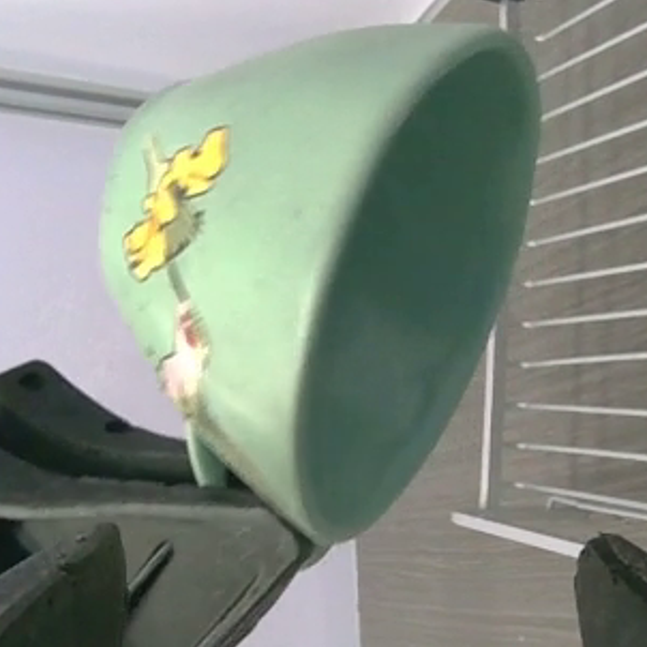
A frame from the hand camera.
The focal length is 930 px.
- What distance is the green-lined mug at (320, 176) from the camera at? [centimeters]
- 13.4 cm.
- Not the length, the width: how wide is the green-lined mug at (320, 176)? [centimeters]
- 8.3 cm.
